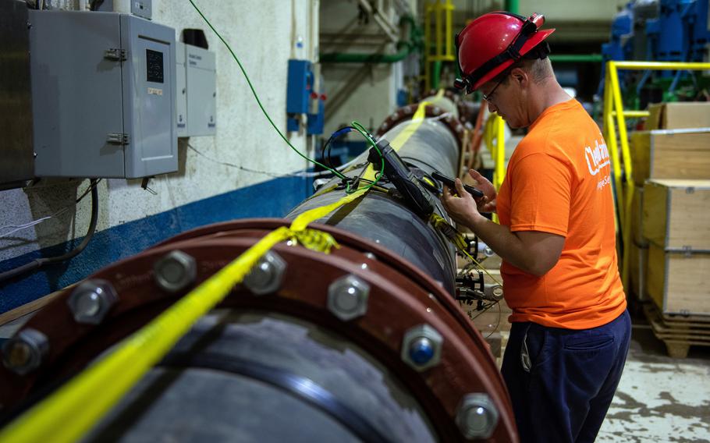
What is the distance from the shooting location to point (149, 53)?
7.70 ft

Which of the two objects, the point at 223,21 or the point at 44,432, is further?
the point at 223,21

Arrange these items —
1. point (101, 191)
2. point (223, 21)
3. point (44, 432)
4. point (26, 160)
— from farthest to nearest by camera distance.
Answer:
point (223, 21) > point (101, 191) > point (26, 160) > point (44, 432)

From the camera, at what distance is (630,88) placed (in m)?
9.16

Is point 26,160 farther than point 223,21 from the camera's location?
No

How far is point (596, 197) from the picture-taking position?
1600 millimetres

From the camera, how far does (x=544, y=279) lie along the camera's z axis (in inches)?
63.8

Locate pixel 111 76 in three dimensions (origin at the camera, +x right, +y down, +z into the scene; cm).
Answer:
(-81, -48, 222)

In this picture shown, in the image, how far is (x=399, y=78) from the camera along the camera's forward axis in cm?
1043

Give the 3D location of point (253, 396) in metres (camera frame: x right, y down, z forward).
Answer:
(-0.11, 0.19, 0.71)

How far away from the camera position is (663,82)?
7.85m

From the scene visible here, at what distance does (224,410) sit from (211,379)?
61mm

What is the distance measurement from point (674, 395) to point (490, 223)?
2260 mm

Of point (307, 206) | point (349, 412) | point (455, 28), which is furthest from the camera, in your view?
point (455, 28)

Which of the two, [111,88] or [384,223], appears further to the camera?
[111,88]

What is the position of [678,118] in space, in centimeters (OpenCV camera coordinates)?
(189, -61, 389)

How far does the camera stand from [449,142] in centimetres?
402

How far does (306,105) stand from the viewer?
5.14 metres

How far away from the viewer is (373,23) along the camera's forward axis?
8.83m

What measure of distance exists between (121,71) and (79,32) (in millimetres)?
170

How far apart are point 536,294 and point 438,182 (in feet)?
1.83

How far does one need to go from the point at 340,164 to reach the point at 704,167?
178 inches

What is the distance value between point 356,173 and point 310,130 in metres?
3.63
